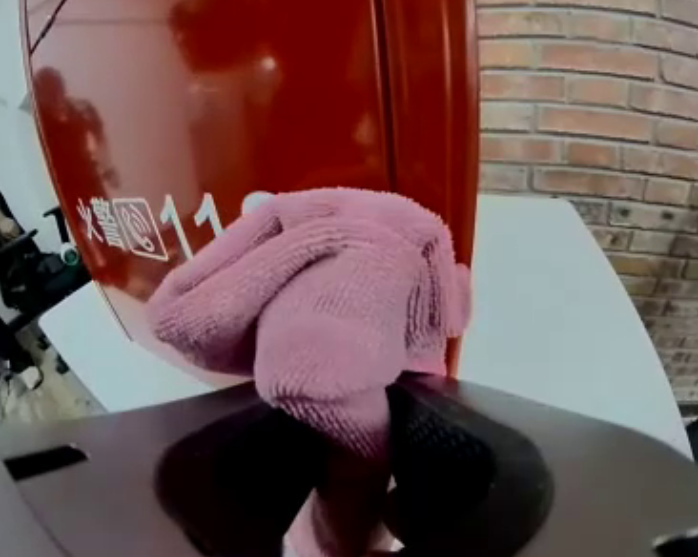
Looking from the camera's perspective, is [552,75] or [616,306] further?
[552,75]

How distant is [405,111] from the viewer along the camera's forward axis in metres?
0.08

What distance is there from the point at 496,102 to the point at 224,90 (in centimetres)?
52.0

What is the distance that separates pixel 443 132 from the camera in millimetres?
82

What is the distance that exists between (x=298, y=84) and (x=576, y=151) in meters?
0.57

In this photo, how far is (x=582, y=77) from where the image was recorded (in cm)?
33.6

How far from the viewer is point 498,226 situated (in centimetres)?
43.3

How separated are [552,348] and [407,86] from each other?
0.27m

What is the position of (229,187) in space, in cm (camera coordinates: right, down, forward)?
(-5.2, -3.8, 11.6)

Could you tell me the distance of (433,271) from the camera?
0.09m

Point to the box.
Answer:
(245, 12)

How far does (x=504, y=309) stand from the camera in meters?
0.29

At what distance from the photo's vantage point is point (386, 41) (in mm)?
72

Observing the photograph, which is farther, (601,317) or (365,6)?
(601,317)

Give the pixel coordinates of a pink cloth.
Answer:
[325, 288]

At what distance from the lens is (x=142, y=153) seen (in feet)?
0.41

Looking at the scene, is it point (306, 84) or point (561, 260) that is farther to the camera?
point (561, 260)

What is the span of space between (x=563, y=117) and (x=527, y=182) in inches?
5.60

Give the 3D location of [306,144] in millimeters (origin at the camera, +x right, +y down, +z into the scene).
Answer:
(-16, -49, 98)
